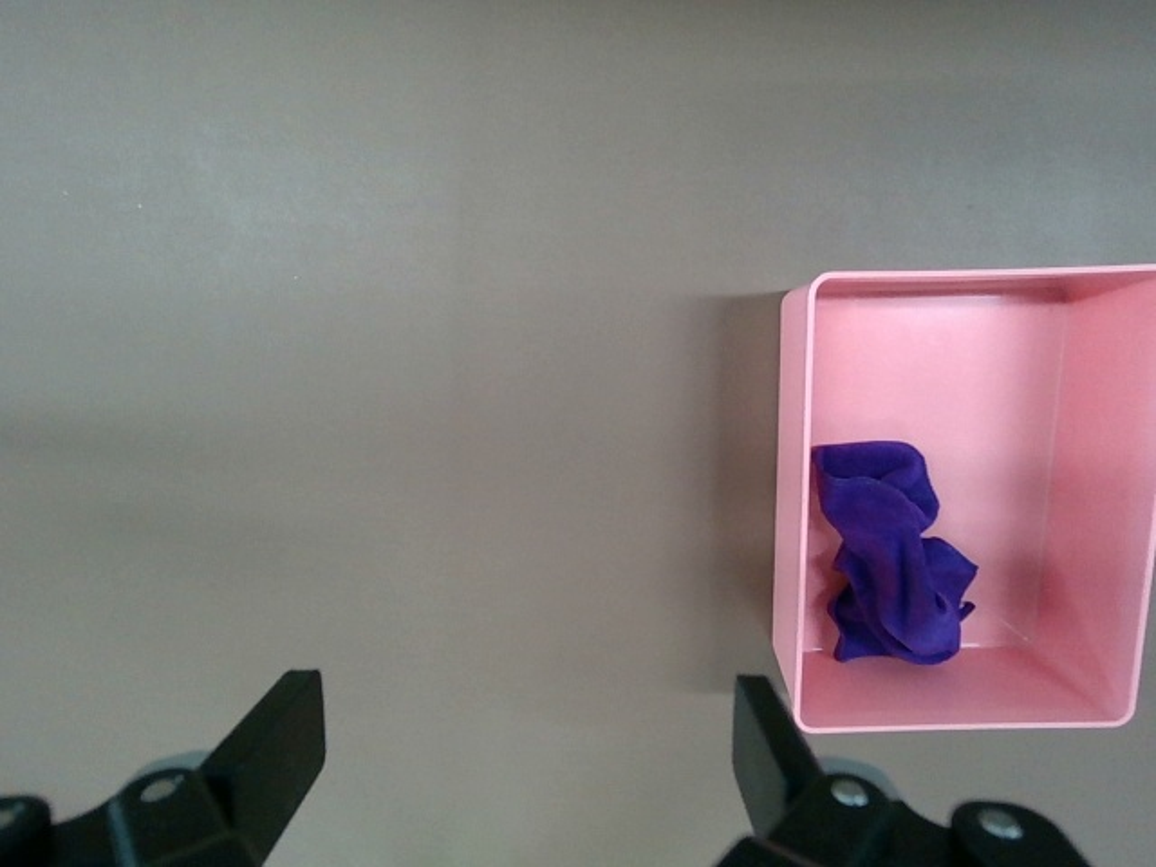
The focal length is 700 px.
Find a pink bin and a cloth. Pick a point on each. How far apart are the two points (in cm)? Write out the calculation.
Pink bin: at (1014, 374), depth ~ 54.2 cm
Cloth: at (900, 605), depth ~ 51.1 cm
Difference in the image plane ~ 20.2 cm
Depth difference = 54.2 - 51.1 = 3.1 cm
Total distance = sqrt(difference in the image plane**2 + depth difference**2) = sqrt(20.2**2 + 3.1**2) = 20.4 cm
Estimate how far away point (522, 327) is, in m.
0.542
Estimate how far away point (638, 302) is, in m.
0.538
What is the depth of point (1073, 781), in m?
0.610
